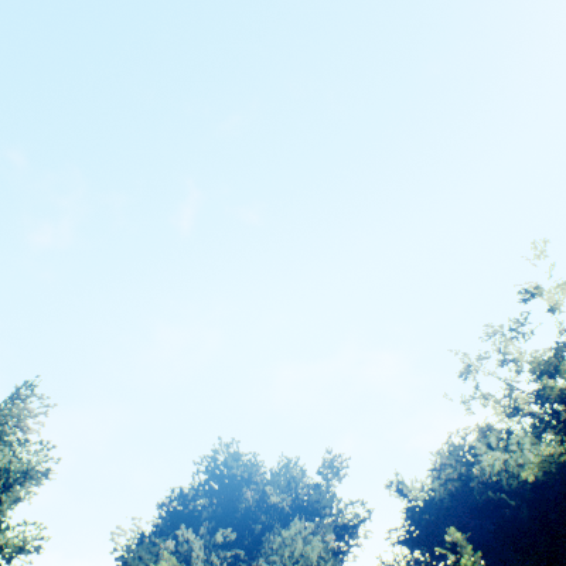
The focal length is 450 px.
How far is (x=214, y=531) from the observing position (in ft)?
140

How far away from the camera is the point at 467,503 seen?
69.3 meters

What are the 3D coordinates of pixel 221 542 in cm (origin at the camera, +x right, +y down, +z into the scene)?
(-608, 2594, 4189)

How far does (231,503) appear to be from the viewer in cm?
4525

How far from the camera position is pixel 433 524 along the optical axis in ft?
235

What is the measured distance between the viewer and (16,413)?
40603mm

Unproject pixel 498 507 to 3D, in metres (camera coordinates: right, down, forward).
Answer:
(32.31, 33.97, 64.11)

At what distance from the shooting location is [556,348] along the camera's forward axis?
25.6 metres

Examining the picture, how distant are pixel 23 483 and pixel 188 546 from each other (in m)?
15.5

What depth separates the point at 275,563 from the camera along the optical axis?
38.4 metres

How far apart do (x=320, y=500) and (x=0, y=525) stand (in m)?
30.6

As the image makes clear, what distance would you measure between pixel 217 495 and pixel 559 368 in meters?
38.0

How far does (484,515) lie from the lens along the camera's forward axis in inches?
2631

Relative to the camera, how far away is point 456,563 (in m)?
52.3

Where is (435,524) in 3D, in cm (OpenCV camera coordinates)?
(2576, 4127, 7212)

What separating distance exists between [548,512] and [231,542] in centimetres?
4917
